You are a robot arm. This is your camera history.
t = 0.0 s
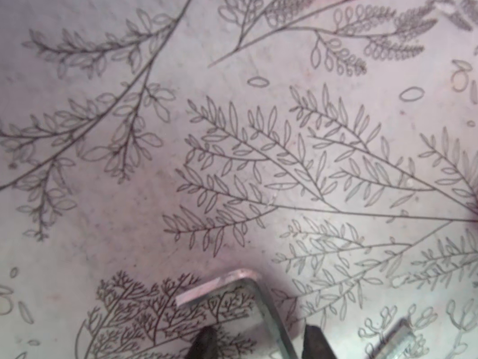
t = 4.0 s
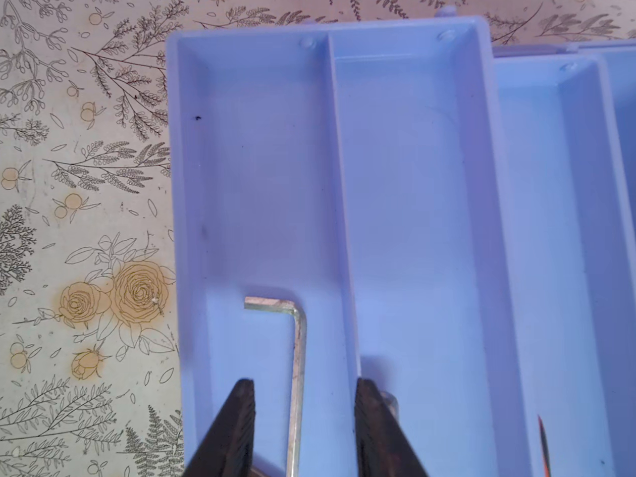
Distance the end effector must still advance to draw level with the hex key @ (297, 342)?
3.7 centimeters
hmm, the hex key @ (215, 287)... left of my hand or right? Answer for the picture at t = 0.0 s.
left
